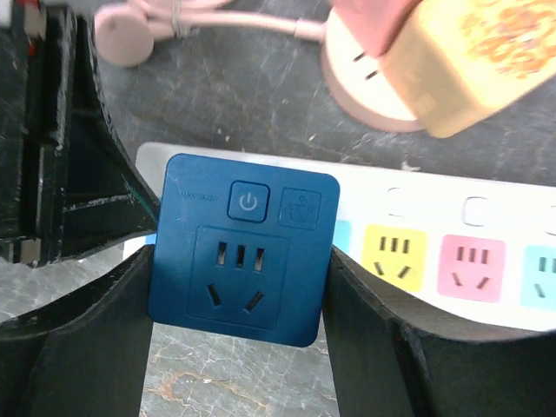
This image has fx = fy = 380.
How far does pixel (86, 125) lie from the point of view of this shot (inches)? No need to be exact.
Roughly 6 inches

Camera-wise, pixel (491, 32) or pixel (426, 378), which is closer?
Pixel (426, 378)

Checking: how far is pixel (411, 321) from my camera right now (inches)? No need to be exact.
Roughly 3 inches

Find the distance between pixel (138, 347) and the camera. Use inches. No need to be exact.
Roughly 4 inches

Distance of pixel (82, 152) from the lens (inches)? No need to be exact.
Roughly 6 inches

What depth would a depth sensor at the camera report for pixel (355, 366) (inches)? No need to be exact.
Roughly 4 inches

